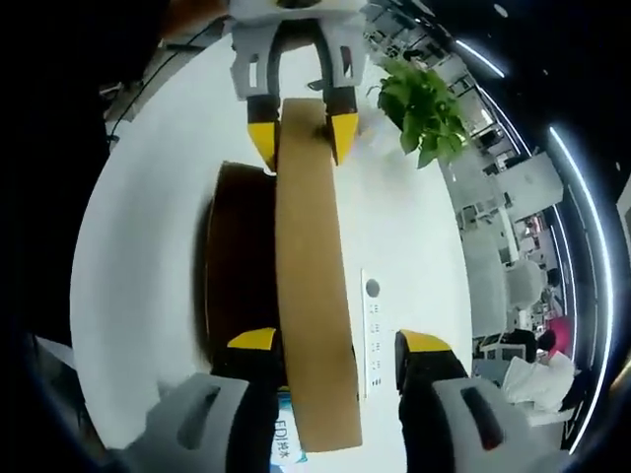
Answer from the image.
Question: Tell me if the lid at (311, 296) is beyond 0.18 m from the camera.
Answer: no

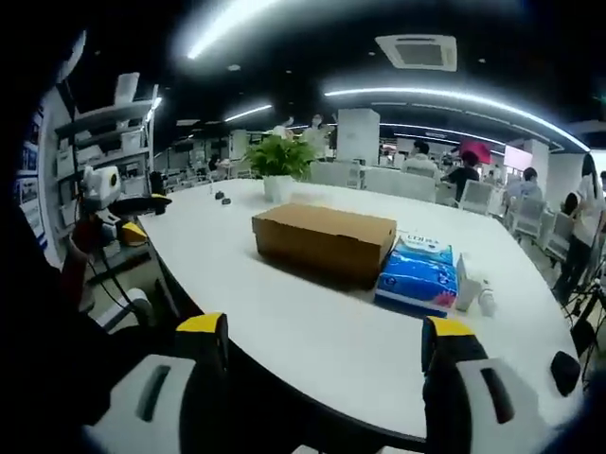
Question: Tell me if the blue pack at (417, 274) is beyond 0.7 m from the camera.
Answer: no

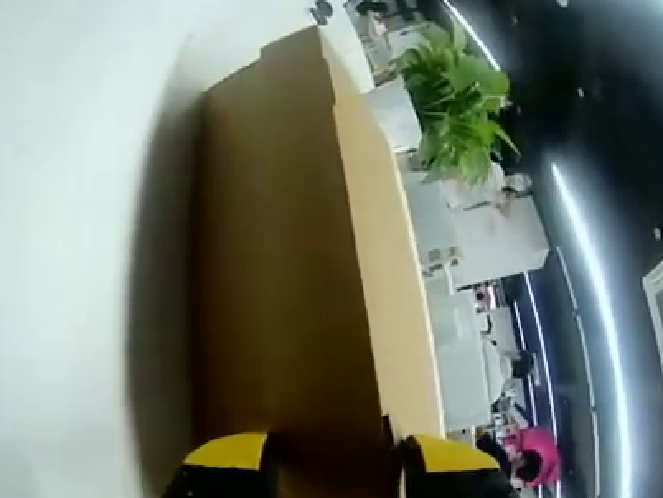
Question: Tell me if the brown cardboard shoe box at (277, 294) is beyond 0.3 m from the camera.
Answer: no

